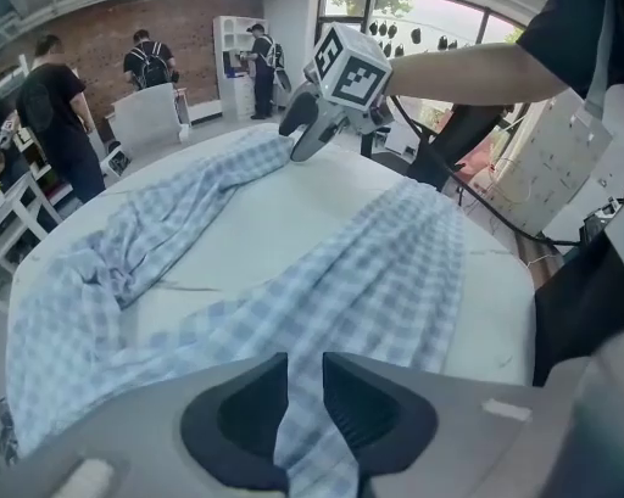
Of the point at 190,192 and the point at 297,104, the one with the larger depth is the point at 297,104.
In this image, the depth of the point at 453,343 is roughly 14.1 cm.
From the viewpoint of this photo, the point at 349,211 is 24.0 cm away.
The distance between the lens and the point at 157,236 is 17.4 cm.
